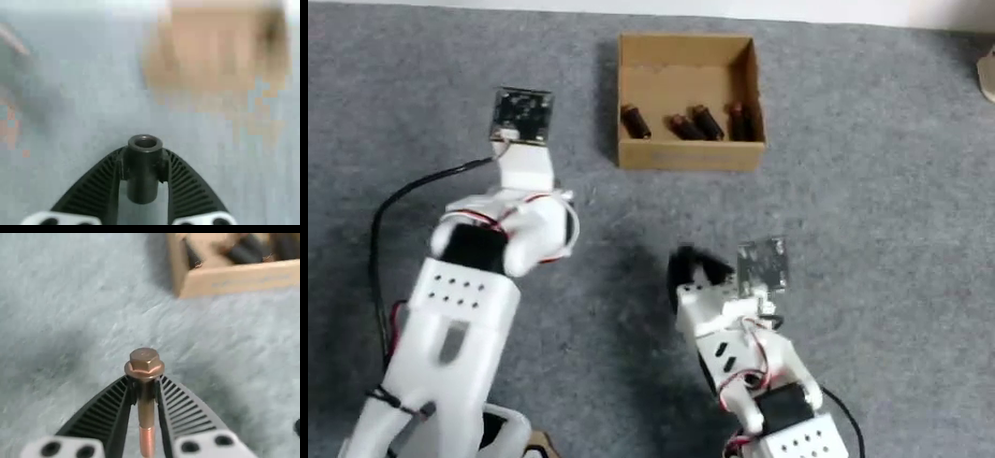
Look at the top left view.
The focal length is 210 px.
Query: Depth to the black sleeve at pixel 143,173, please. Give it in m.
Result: 0.113 m
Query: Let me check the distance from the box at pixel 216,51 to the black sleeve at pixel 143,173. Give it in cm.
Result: 25.3 cm
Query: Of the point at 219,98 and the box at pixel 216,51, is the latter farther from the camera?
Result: yes
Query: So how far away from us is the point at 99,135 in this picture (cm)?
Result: 24.4 cm
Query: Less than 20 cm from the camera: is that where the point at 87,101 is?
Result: no
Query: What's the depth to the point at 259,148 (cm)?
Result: 20.6 cm
